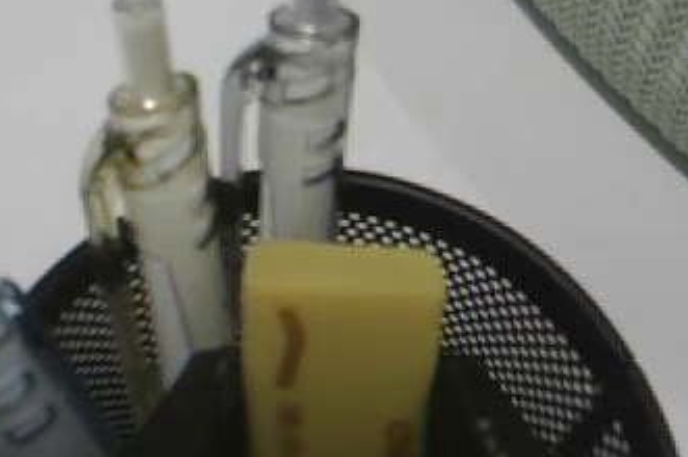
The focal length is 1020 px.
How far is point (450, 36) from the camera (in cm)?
28.7
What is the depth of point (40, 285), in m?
0.124
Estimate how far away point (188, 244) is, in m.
0.119
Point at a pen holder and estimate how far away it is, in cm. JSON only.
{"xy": [520, 316], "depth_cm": 13.0}
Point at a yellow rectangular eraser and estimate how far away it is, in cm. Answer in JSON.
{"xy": [344, 320], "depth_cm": 10.1}
